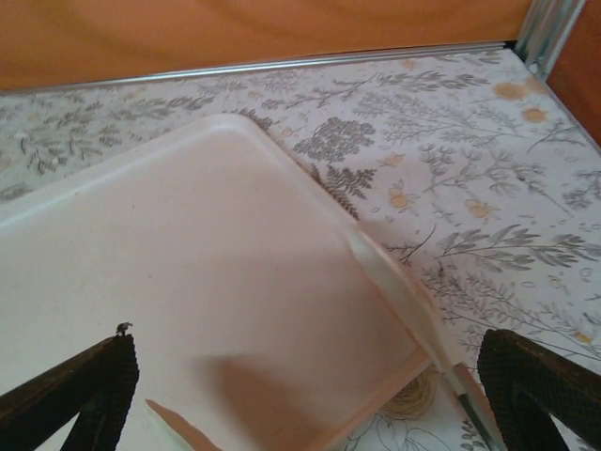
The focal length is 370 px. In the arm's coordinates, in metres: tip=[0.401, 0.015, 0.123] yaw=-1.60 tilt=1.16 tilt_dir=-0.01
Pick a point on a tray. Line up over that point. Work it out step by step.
Tray: pixel (199, 239)
Where the gripper would land: (319, 434)
Gap right in the picture: about -0.081 m
Gap up in the picture: about 0.124 m
Picture right, in the arm's axes = (cos(yaw), sin(yaw)) = (cos(-1.60), sin(-1.60)) = (-0.029, -1.000)
Picture up, in the arm's axes = (-sin(yaw), cos(yaw)) = (1.000, -0.029)
Move = gap right * picture right + gap up * picture up = -0.081 * (-0.029, -1.000) + 0.124 * (1.000, -0.029) = (0.126, 0.077) m
New position = tip + move = (0.401, 0.015) + (0.126, 0.077) = (0.527, 0.092) m
Distance to move = sqrt(0.126^2 + 0.077^2) = 0.148 m
Lined up before the move (within 0.02 m)? 0.148 >= 0.02, so no
